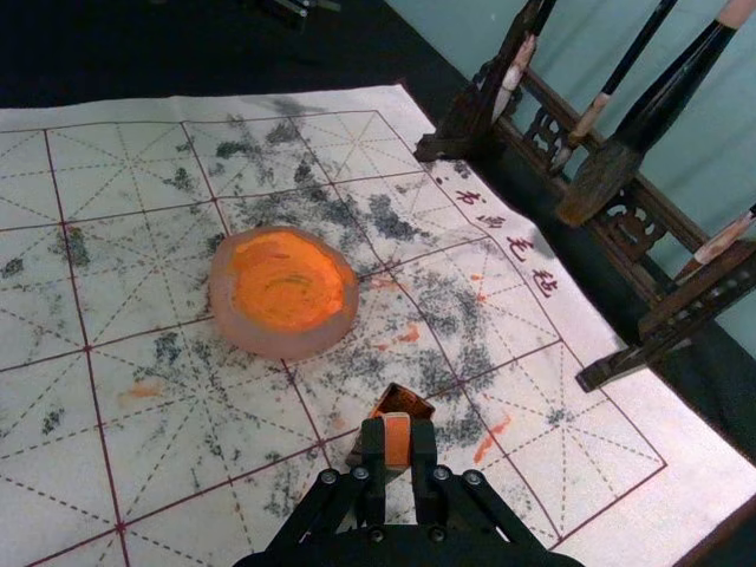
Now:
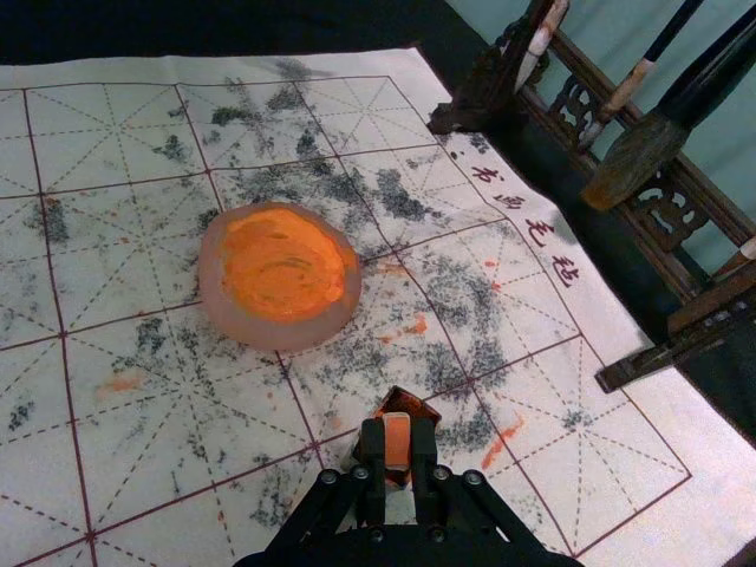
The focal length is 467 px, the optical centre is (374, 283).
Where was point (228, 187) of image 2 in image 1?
[233, 213]
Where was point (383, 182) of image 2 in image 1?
[375, 206]
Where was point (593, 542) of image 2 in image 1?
[578, 526]
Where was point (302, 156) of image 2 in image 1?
[300, 184]
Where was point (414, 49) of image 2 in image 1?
[399, 85]
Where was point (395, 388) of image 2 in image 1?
[392, 384]
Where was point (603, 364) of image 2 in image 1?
[582, 366]
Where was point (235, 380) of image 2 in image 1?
[246, 387]
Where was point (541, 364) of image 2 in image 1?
[525, 367]
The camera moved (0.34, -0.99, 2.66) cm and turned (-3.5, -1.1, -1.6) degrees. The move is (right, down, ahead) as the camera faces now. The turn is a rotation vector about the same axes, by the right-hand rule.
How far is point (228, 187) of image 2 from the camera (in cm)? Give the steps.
Match in image 1: (233, 213)
Lens distortion: small
Without the rotation = (233, 213) rotated by (3.5, 1.1, 1.6) degrees = (244, 180)
Disparity in x = 244 - 228 = 16 px
Pixels from centre = 244 - 374 = -130 px
Depth = (focal length * move right - pixels from centre * move ahead) / disparity = (467 * 0.34 - (-130) * 2.66) / 16 = (158.78 - (-345.8)) / 16 = 504.58 / 16 = 31.5 cm
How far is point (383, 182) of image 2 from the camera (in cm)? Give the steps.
Match in image 1: (375, 206)
Lens distortion: small
Without the rotation = (375, 206) rotated by (3.5, 1.1, 1.6) degrees = (387, 177)
Disparity in y = 177 - 182 = -5 px, too small to triangulate
Depth: about 35.5 cm
